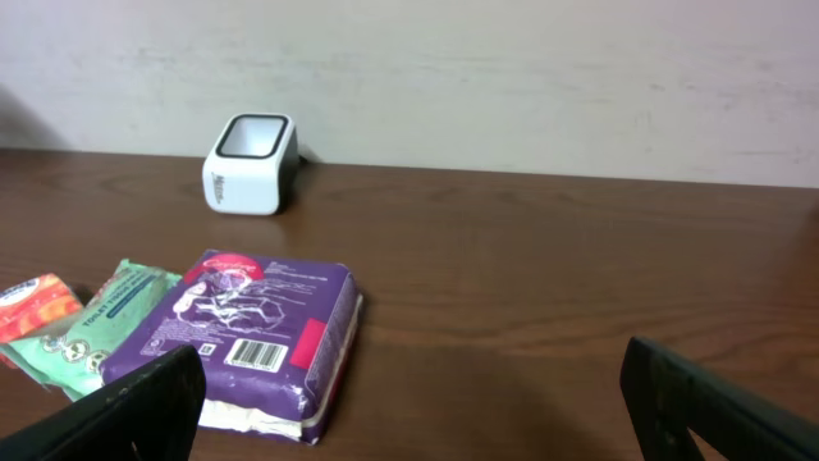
Prompt: Which way should the wrist shift in the image, left or right, to go from hovering above the packet at <58, 357> to hovering above the purple pack?
Response: right

Prompt: Dragging the purple pack to the left in the image: away from the centre or toward the centre?
Response: away from the centre

Prompt: After turning this image a quarter turn clockwise, is the barcode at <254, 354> above or below the packet at <58, 357>?
Response: below

Prompt: Which side of the image centre is crowded by the barcode, left or right?
Response: left

